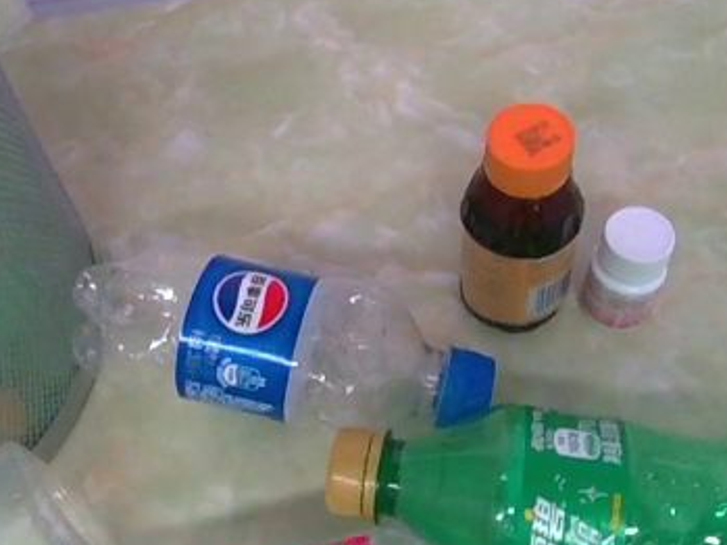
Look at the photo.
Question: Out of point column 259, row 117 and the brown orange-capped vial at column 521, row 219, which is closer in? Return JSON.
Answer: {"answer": "brown orange-capped vial at column 521, row 219"}

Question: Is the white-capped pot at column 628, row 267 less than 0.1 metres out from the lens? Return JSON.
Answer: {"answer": false}

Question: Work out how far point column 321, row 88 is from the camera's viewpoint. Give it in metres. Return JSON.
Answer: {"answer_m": 0.422}

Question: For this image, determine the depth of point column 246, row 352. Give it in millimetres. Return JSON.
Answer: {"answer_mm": 282}

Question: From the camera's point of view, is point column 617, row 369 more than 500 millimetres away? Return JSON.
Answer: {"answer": false}

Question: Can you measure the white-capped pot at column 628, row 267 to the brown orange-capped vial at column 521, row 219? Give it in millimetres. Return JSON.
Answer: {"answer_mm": 50}

